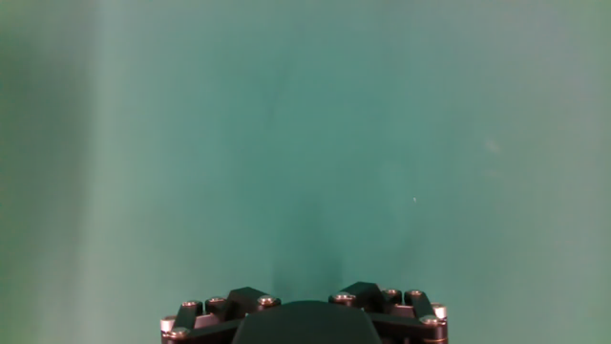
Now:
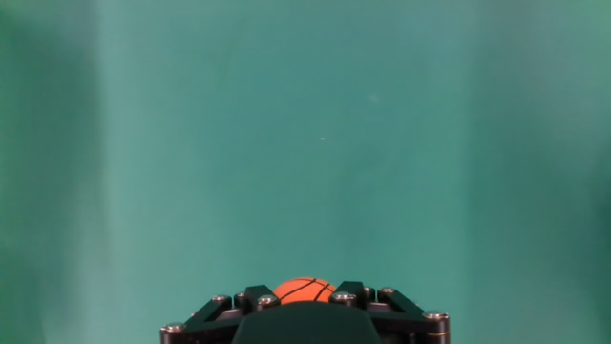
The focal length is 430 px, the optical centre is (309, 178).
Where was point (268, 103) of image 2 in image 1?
[345, 93]
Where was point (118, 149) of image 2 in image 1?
[112, 146]
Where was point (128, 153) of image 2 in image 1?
[125, 153]
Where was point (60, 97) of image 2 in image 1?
[33, 65]
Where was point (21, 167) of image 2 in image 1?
out of view
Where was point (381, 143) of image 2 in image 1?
[510, 163]
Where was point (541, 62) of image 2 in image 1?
out of view
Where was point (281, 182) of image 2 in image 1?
[354, 212]
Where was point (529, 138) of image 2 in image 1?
out of view
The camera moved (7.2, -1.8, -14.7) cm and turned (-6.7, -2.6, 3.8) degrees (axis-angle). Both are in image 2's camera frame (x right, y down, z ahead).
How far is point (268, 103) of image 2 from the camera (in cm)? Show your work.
In image 1: (345, 93)
Lens distortion: small
Without the rotation = (345, 93) rotated by (6.7, 2.6, -3.8) degrees = (359, 36)
Disparity in x = 359 - 268 = 91 px
Pixels from centre = 359 - 309 = 50 px
Depth = (focal length * move right - pixels from centre * move ahead) / disparity = (430 * 7.2 - 50 * (-14.7)) / 91 = (3096 - (-735)) / 91 = 3831 / 91 = 42.1 cm
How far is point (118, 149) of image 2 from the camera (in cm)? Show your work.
In image 1: (112, 146)
Lens distortion: small
Without the rotation = (112, 146) rotated by (6.7, 2.6, -3.8) degrees = (129, 108)
Disparity in y = 108 - 149 = -41 px
Pixels from centre = 108 - 178 = -70 px
Depth = (focal length * move down - pixels from centre * move ahead) / disparity = (430 * (-1.8) - (-70) * (-14.7)) / (-41) = (-774 - 1029) / (-41) = -1803 / (-41) = 44.0 cm
